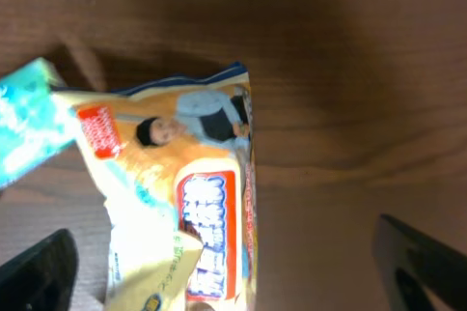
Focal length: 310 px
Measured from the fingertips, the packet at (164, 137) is 0.064 m away.
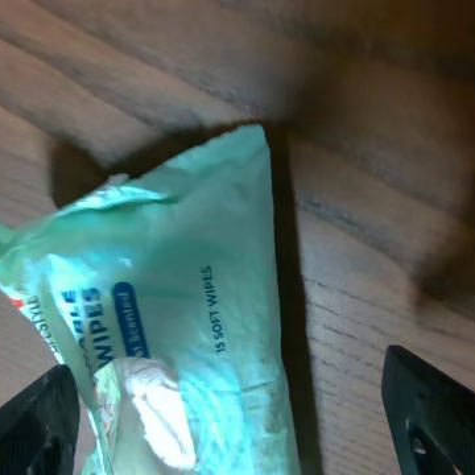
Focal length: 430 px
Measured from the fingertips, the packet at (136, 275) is 0.031 m away.
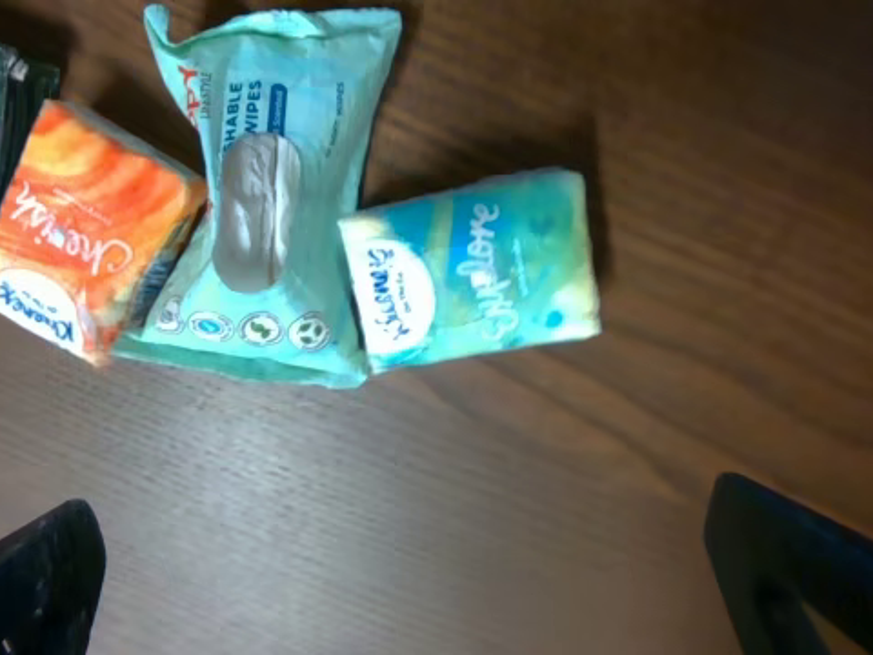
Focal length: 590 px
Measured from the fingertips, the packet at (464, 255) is 0.100 m away.
